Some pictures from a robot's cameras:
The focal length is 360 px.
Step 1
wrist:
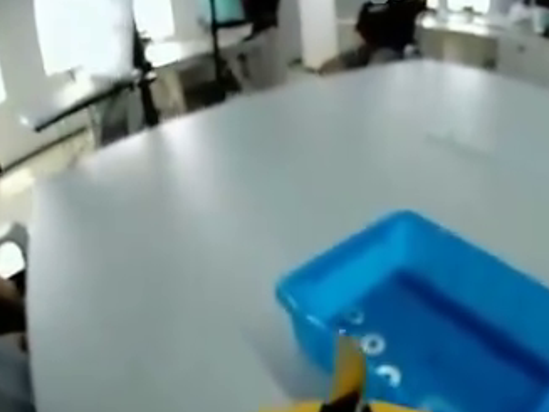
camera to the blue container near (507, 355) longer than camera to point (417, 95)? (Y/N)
N.

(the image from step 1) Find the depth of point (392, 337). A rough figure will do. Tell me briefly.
22 cm or so.

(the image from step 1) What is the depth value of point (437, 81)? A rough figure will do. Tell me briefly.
79 cm, roughly.

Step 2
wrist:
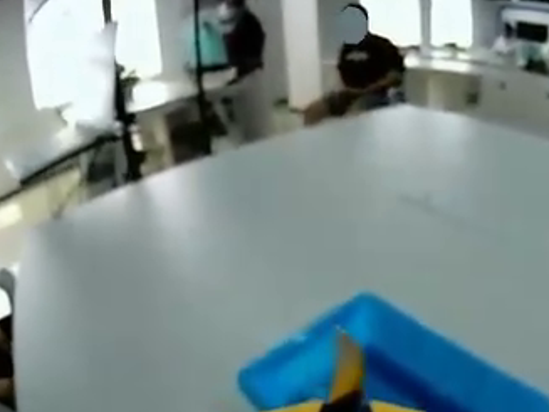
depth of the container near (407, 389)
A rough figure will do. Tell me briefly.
That's 23 cm.

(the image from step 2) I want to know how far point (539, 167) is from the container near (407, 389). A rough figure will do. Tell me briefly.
60 cm

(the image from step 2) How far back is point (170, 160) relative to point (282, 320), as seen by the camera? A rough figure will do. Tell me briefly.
Roughly 245 cm farther from the camera.

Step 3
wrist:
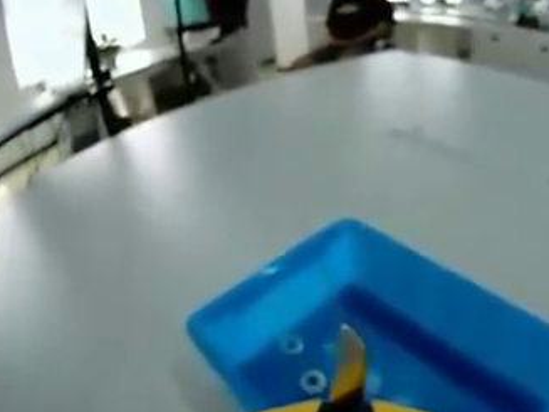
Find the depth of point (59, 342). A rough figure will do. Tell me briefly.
About 24 cm.

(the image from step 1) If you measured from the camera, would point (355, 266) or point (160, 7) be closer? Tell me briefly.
The nearer one is point (355, 266).

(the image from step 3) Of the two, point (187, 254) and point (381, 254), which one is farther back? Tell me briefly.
The farther one is point (187, 254).

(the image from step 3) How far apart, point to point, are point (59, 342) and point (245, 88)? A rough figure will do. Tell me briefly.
Around 68 cm, point to point.

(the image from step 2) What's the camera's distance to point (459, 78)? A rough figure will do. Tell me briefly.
Point (459, 78) sits about 321 cm away.

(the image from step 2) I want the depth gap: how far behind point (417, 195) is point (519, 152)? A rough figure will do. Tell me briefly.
Around 13 cm deeper.

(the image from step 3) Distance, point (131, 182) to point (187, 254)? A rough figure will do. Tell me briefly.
Close to 21 cm.

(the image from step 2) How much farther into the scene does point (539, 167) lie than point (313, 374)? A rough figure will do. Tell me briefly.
32 cm, approximately.

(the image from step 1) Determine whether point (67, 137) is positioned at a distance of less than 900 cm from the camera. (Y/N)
Y.

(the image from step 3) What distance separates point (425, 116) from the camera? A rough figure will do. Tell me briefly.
I'd estimate 51 cm.

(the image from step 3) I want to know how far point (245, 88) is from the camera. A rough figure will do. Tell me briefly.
80 cm or so.

